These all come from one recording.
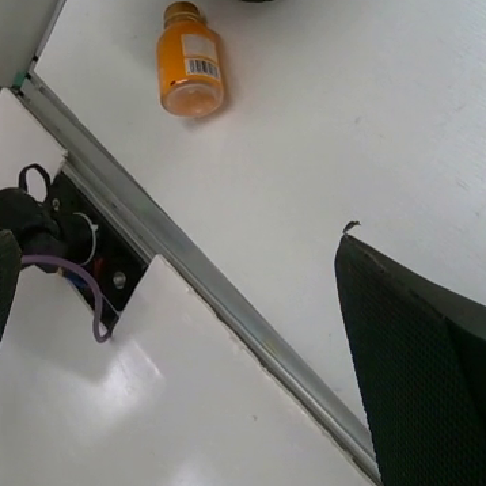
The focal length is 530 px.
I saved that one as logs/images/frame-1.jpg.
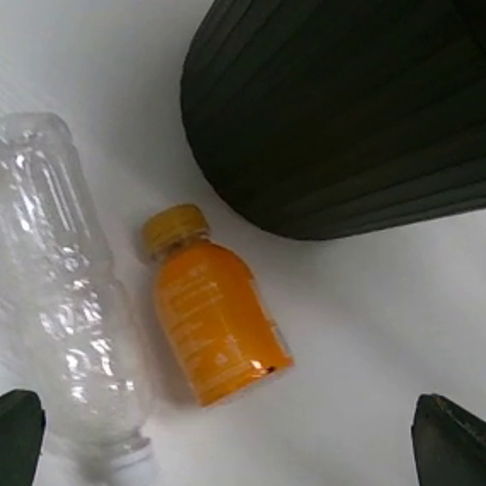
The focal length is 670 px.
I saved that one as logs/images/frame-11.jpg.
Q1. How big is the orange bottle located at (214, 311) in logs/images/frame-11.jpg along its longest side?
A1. Somewhere around 11.7 centimeters.

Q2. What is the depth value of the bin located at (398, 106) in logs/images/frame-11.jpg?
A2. It's roughly 26.5 centimeters from the lens.

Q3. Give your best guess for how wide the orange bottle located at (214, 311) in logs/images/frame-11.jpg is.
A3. My estimate is 6.1 centimeters.

